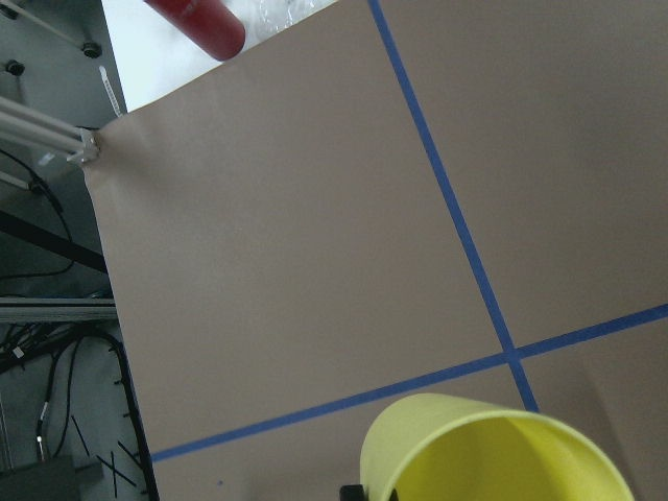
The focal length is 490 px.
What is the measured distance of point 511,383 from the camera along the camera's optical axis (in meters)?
0.421

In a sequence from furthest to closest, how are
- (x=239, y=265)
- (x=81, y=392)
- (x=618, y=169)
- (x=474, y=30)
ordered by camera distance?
(x=81, y=392) > (x=239, y=265) > (x=474, y=30) > (x=618, y=169)

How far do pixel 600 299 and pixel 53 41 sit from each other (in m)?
2.061

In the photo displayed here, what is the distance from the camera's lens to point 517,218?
0.434 m

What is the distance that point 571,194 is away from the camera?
42.1 centimetres

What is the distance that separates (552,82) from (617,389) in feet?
0.885

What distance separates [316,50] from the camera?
51.5 centimetres

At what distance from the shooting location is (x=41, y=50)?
1819mm

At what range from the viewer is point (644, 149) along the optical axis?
40.6 centimetres

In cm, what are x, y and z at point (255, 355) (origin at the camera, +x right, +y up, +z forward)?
(-8.2, -10.6, 50.4)

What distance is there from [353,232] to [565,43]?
0.842 ft

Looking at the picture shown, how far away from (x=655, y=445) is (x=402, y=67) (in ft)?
1.308

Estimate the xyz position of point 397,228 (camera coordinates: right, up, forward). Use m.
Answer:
(0.060, 0.024, 0.468)

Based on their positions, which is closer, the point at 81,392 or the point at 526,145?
the point at 526,145

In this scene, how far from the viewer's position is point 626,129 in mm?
412

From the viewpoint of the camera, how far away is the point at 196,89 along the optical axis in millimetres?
561

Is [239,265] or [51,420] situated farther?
[51,420]

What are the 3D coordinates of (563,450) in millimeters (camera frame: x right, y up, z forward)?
(94, -81, 200)

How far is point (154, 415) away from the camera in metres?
0.535

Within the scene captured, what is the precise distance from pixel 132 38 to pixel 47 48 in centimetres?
138.8

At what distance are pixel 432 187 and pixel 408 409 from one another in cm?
29.0

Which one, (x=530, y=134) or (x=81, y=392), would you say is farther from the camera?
(x=81, y=392)

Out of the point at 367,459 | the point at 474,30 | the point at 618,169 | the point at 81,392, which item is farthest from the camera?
the point at 81,392
